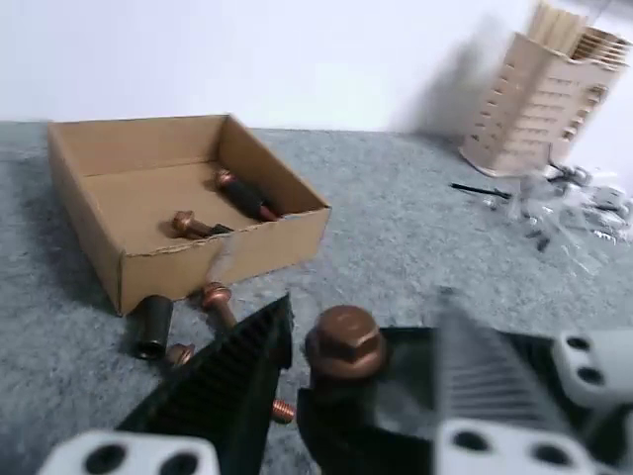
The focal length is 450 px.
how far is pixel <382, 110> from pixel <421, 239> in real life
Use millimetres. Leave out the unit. 242
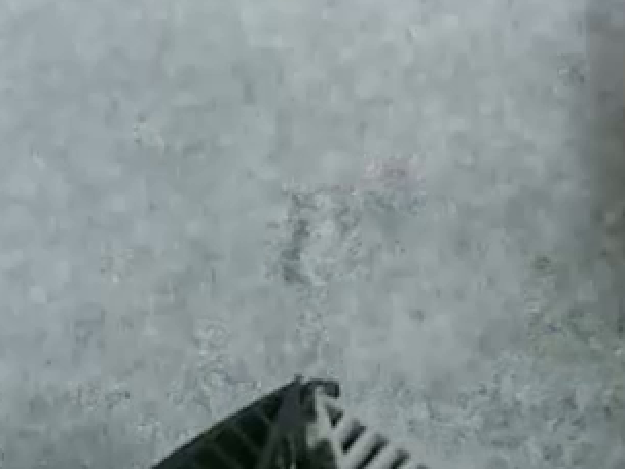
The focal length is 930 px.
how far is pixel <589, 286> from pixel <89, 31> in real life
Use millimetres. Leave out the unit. 260
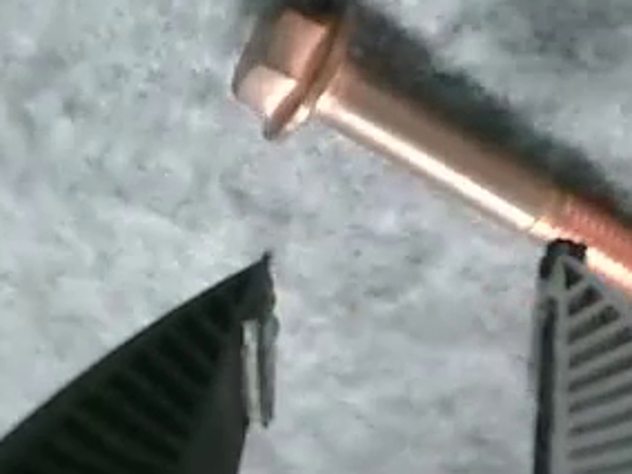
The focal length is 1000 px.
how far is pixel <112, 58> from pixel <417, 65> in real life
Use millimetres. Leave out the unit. 44
